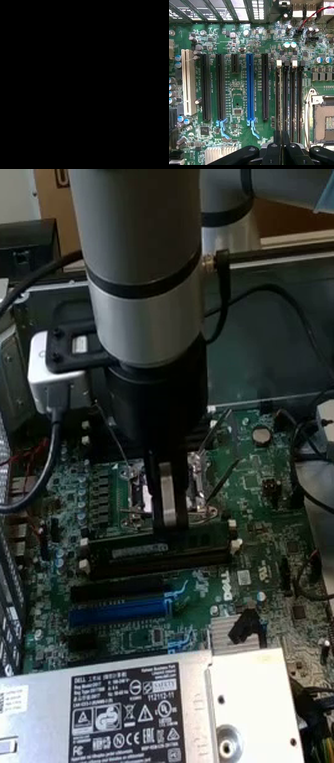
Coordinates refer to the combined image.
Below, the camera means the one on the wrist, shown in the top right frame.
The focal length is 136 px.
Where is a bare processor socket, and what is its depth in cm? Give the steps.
Pixel: (330, 123)
Opposite edges: (330, 104), (330, 142)
Apparent size = 142 − 104 = 38 px
Real size ≈ 5.8 cm
Depth = focal length × real size / apparent size = 136 × 5.8 / 38 = 20.8 cm
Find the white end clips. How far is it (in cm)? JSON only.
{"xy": [279, 62], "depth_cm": 18.0}
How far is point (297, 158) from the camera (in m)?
0.082
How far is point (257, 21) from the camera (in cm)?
18.4
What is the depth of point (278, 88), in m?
0.196
